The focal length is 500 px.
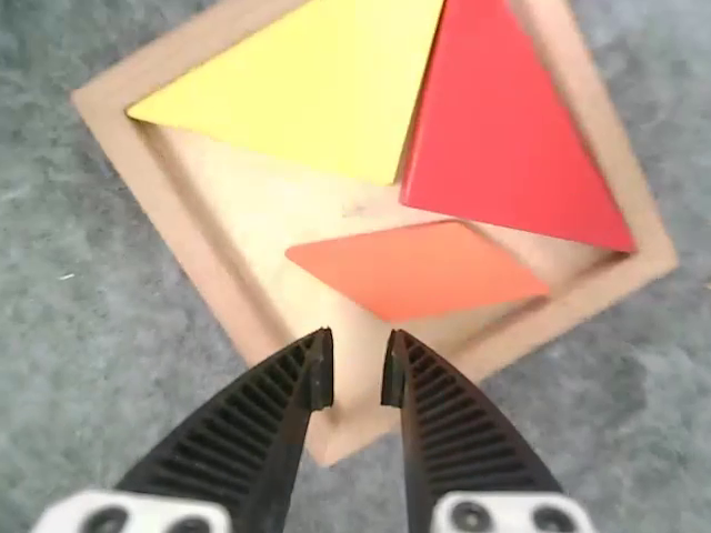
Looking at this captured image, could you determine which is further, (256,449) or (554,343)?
(554,343)

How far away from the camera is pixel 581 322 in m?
0.158

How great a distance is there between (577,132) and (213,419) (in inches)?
4.57

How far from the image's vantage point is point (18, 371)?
0.477ft

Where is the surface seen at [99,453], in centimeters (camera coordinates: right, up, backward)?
(-7.6, -5.9, -15.3)

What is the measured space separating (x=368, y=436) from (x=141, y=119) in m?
0.106

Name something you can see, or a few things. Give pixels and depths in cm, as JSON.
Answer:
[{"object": "large red triangle", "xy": [499, 132], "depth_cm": 13.3}, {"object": "orange parallelogram", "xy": [417, 267], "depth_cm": 14.4}, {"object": "large yellow triangle", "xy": [321, 83], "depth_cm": 12.7}, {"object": "square wooden tray", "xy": [167, 190], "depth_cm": 13.0}]

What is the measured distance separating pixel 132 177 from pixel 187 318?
0.043 meters

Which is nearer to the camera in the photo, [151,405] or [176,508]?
[176,508]

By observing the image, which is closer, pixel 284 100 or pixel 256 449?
pixel 256 449

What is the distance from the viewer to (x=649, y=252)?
144 millimetres

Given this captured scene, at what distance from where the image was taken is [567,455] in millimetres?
166

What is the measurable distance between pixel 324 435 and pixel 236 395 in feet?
0.188

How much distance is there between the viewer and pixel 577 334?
0.158 metres

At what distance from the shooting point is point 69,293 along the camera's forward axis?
14.3 cm

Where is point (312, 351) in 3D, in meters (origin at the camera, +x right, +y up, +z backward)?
(-0.008, -0.020, -0.113)

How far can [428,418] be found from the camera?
96mm

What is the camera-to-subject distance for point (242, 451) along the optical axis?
0.086m
